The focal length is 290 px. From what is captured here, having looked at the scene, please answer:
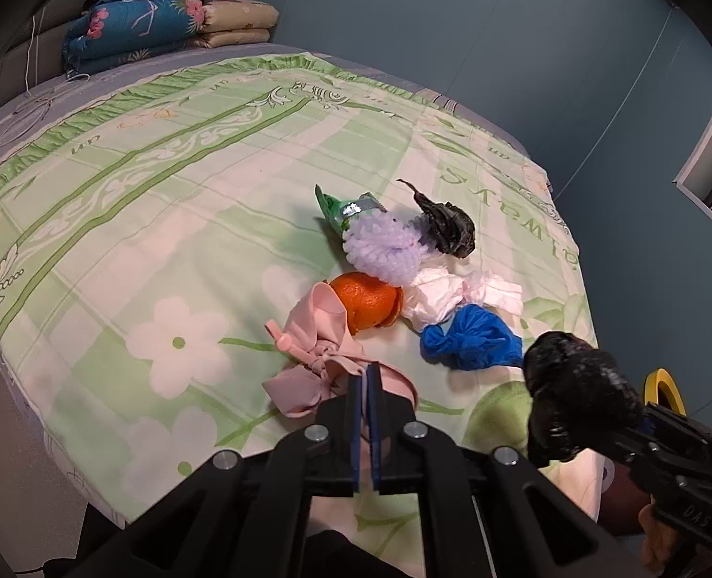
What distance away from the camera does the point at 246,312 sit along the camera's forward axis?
0.19m

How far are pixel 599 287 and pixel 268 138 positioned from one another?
3.633ft

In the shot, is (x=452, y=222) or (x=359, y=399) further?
(x=452, y=222)

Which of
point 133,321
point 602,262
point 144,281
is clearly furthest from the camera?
point 602,262

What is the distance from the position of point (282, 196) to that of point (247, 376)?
202 millimetres

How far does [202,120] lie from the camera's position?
0.38 metres

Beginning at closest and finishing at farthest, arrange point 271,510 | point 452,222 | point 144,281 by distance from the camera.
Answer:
point 271,510 → point 144,281 → point 452,222

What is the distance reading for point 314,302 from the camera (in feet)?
0.52

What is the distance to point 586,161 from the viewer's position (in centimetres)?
116.8

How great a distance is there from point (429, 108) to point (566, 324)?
71.6 cm

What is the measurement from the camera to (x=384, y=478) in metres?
0.06

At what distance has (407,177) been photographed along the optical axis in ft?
1.36

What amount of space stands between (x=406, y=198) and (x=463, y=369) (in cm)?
24.3

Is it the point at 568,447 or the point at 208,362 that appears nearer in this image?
the point at 568,447

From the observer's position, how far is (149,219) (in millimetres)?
219

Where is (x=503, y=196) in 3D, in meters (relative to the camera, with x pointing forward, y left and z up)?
(0.495, -0.283, 0.182)

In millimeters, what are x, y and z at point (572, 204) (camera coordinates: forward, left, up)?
(1198, -1154, 468)

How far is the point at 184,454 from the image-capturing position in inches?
4.82

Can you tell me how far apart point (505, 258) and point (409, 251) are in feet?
0.70

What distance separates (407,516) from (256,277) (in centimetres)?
19.8

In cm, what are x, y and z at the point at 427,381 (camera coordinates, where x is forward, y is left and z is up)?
(20.4, -5.3, -6.8)

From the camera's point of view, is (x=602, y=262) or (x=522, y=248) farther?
(x=602, y=262)

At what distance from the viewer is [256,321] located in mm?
192
